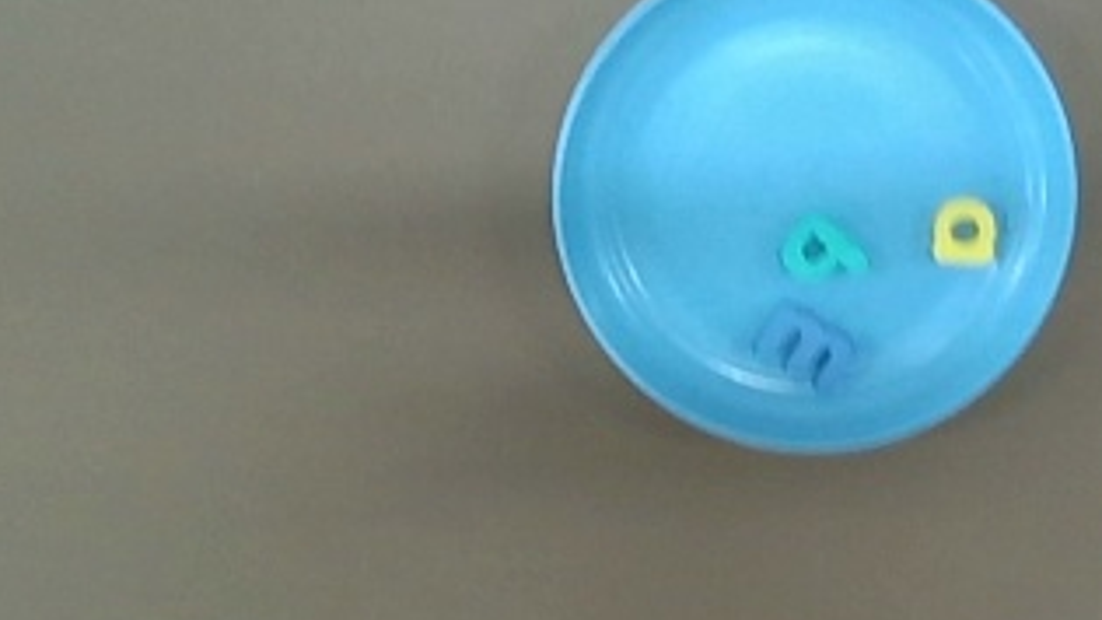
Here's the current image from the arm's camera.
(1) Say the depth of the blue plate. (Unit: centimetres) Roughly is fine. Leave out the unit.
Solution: 53
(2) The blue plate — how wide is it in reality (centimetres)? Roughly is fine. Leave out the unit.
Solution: 20
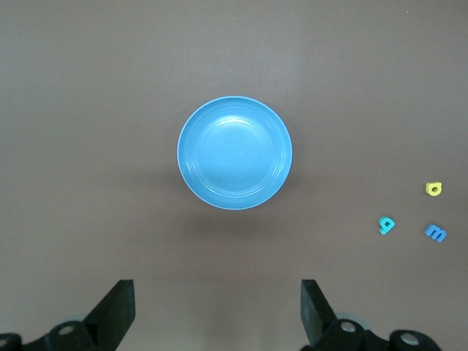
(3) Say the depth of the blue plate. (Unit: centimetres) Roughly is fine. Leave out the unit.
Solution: 51
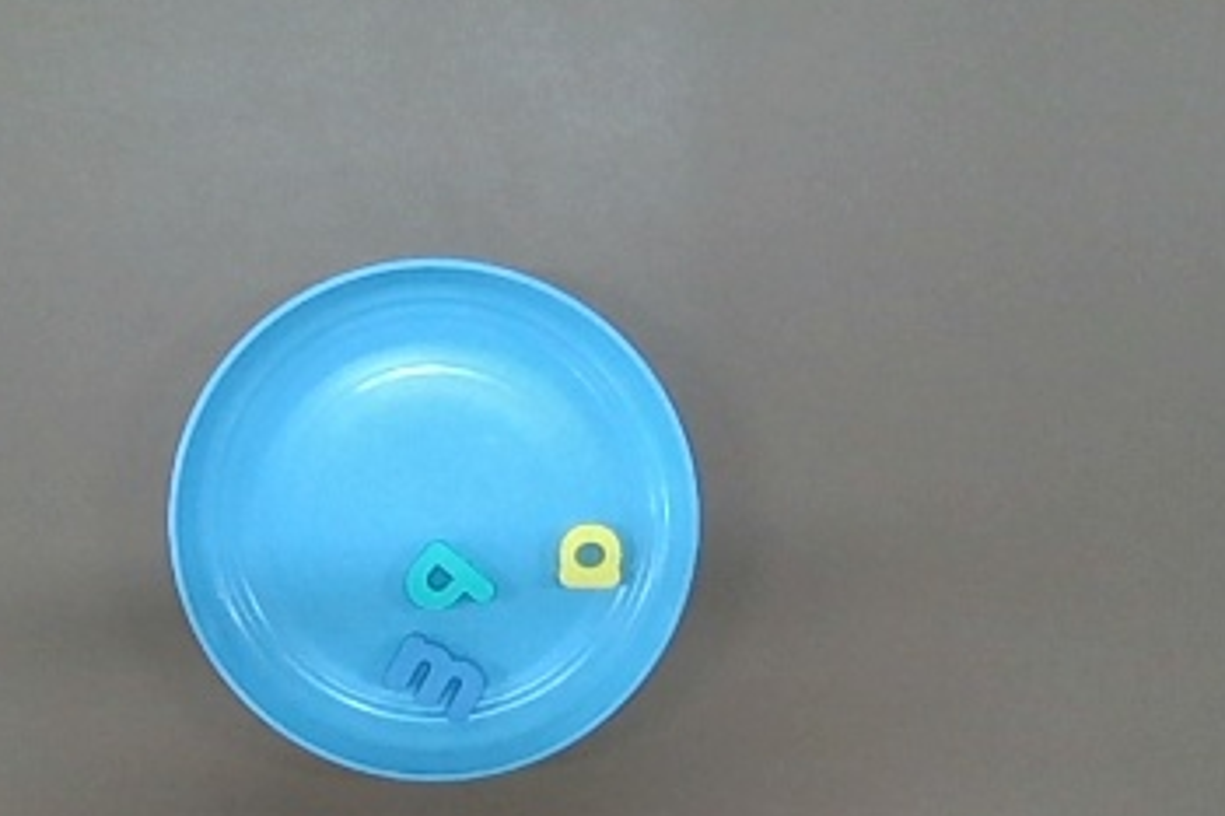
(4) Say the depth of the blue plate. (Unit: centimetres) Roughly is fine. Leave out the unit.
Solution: 53
